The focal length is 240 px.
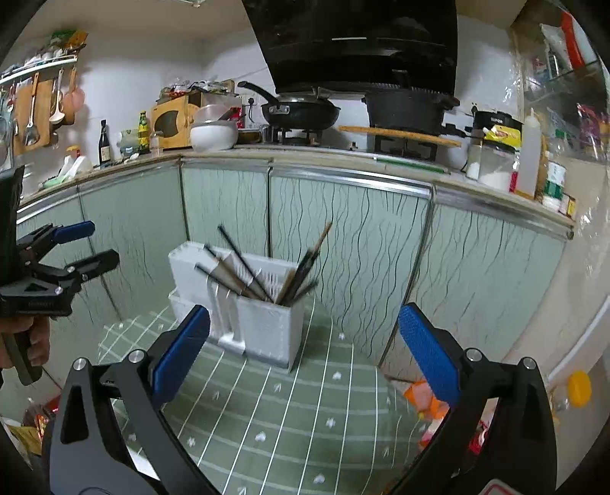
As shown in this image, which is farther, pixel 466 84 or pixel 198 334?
pixel 466 84

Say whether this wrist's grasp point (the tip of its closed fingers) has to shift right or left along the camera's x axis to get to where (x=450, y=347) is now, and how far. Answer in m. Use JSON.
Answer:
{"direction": "right", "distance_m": 0.056}

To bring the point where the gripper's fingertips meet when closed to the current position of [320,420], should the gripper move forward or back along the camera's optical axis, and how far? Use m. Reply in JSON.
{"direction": "forward", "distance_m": 0.161}

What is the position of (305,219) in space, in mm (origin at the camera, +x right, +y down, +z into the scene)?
(7, -68, 664)

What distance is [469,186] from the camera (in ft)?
1.386

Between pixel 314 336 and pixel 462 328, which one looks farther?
pixel 462 328

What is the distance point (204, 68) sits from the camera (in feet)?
4.019

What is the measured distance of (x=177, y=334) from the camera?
83 mm

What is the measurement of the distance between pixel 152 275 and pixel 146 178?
401mm

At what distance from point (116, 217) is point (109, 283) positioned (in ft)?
0.817

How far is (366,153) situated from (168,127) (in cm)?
105.7

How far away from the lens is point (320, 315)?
0.521 metres

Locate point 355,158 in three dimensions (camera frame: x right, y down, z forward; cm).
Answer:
(13.4, -21.5, 55.7)

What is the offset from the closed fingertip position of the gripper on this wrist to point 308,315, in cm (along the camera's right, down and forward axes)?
(1.3, 12.7, 39.1)

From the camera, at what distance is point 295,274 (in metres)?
0.263

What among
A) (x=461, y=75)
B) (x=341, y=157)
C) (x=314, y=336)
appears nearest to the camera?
(x=314, y=336)

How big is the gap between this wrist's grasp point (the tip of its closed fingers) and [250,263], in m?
0.274

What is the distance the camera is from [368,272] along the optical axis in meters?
0.628

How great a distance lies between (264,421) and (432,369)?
0.326 metres

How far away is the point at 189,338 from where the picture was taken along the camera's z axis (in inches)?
3.42

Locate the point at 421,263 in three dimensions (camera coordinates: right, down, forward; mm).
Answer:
(296, 50, 533)

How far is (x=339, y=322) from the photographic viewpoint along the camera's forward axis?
2.441 ft

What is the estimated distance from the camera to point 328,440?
256 millimetres

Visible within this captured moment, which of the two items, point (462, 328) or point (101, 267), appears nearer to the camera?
point (101, 267)

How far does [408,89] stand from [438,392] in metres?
0.789

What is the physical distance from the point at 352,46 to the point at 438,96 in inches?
18.10

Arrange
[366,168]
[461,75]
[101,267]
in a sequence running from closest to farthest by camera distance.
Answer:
[101,267] → [366,168] → [461,75]
